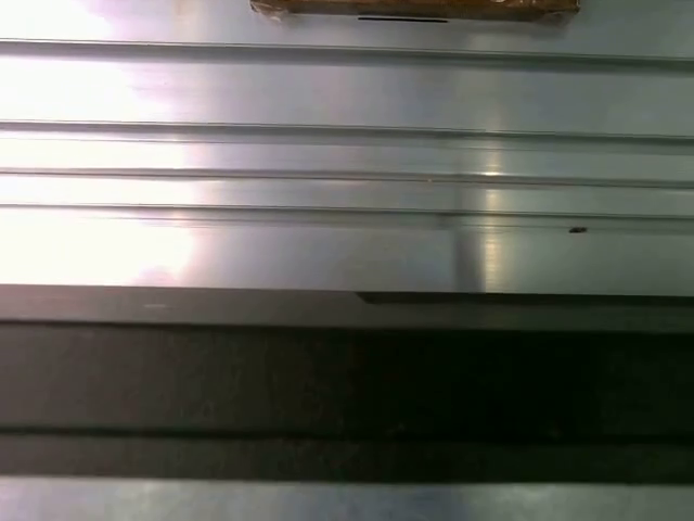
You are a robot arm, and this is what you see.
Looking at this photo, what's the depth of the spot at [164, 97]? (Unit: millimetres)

208

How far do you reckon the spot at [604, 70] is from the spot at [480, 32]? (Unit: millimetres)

64

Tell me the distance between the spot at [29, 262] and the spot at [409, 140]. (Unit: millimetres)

199

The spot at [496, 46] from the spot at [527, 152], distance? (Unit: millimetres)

55

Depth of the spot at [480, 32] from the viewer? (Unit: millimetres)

210

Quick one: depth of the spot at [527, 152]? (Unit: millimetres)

212

